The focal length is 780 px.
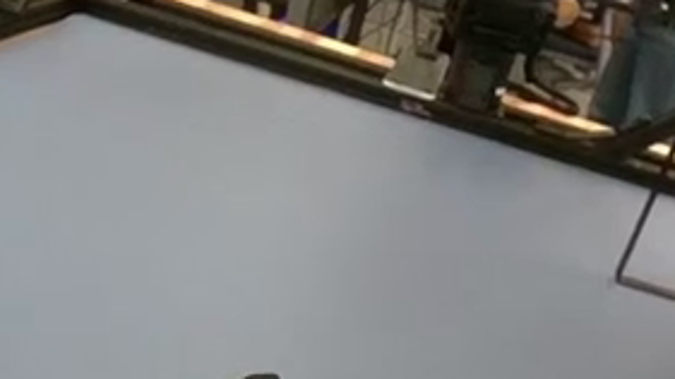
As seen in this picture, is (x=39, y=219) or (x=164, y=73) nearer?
(x=39, y=219)

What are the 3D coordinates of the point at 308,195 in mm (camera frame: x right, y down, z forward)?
(-18, 6, 568)

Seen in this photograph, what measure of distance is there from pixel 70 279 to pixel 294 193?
0.190m

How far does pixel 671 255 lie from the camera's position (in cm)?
63.2

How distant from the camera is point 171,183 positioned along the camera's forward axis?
531 millimetres

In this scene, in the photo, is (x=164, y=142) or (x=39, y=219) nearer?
(x=39, y=219)

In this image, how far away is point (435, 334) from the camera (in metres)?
0.442

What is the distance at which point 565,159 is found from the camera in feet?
2.554

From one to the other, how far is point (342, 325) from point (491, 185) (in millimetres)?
291

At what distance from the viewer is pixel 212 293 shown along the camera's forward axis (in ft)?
1.412

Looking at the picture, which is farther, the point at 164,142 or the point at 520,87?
the point at 520,87

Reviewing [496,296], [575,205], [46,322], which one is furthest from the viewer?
[575,205]

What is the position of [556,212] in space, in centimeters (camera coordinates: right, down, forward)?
(19.0, 2.0, 65.9)

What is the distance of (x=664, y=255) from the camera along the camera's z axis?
2.059ft

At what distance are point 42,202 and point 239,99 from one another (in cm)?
27.1

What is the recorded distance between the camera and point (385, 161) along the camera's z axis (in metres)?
0.665

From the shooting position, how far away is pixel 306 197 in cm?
56.3

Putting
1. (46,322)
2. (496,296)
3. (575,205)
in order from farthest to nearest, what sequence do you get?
(575,205), (496,296), (46,322)

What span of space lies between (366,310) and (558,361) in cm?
11.9

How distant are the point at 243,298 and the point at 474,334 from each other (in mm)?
135

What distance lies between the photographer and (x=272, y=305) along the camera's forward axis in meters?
0.434

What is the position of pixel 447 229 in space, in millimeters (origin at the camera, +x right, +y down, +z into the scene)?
(83, 30, 575)

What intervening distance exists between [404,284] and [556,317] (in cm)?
10.3
